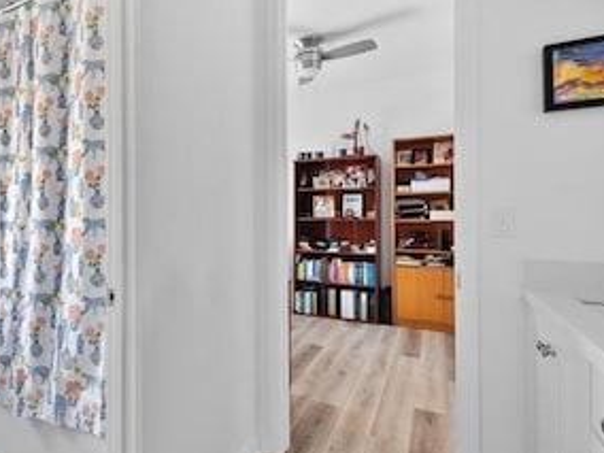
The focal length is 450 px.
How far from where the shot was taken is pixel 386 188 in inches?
203

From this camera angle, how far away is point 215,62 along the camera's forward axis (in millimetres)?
1682

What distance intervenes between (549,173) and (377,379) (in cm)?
193

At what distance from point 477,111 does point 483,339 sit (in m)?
0.81

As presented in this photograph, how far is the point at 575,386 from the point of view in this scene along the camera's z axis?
52.4 inches

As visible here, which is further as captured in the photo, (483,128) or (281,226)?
(281,226)

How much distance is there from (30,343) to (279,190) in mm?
1294

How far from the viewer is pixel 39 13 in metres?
1.52

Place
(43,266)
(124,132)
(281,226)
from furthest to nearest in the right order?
(281,226) → (43,266) → (124,132)

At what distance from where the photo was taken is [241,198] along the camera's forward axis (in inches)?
78.1

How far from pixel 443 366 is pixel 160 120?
118 inches

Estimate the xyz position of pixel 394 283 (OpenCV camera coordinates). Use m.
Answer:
(0.78, 0.55, 4.92)

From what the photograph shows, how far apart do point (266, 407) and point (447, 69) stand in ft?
12.4

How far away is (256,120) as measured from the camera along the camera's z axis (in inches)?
83.2

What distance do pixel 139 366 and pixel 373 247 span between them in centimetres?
406

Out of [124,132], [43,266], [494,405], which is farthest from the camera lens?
[494,405]

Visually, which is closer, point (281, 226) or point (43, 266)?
point (43, 266)

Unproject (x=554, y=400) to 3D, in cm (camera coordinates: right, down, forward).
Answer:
(63, 47, 150)

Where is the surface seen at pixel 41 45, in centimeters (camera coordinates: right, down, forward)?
(-101, -71, 151)

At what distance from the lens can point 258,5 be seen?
2.11 metres

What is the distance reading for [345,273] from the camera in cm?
513

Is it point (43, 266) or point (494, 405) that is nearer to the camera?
point (43, 266)

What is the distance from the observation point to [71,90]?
1495 millimetres
